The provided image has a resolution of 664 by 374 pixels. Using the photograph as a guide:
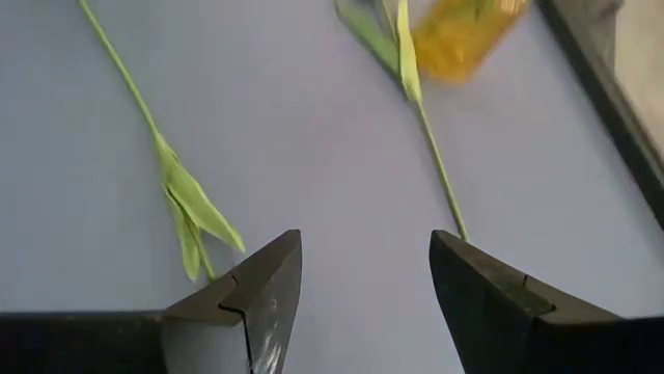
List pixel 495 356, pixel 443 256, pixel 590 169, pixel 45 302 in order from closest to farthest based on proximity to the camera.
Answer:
pixel 495 356
pixel 443 256
pixel 45 302
pixel 590 169

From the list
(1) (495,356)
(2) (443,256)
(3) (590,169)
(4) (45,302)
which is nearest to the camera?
(1) (495,356)

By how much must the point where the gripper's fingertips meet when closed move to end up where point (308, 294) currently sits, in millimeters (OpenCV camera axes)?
(-31, 56, 128)

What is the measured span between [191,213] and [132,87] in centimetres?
10.6

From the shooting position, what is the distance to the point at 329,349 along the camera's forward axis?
0.231 m

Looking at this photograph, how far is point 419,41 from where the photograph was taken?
296mm

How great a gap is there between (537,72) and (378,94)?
0.560 ft

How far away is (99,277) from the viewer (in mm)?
215

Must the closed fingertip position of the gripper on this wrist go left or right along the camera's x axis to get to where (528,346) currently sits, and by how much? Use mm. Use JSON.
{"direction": "right", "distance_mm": 24}

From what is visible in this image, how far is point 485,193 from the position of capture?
0.284 meters

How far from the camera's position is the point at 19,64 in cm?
23.6

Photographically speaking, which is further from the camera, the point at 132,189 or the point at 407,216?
the point at 407,216

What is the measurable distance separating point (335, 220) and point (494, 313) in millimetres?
186

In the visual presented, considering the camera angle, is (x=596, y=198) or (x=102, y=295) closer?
(x=102, y=295)

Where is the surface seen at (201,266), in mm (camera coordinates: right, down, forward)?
(-92, 53, 228)

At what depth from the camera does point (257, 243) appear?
0.783ft

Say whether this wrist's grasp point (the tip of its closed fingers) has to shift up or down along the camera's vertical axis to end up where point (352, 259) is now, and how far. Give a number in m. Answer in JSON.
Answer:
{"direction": "down", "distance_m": 0.034}

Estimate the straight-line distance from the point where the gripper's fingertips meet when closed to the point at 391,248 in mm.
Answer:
153

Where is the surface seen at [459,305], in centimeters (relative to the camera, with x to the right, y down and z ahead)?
(3.1, 3.0, 8.6)

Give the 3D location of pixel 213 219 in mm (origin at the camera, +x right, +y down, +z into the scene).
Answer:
(-85, 21, 230)

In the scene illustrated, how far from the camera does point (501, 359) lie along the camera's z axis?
0.068m

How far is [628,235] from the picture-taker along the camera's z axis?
0.302 m

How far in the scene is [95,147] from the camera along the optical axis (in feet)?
0.765

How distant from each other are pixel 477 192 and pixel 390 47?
146mm

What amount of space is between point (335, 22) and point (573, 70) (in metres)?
0.245

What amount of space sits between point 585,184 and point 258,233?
29.5 centimetres

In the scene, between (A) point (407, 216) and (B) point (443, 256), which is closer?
(B) point (443, 256)
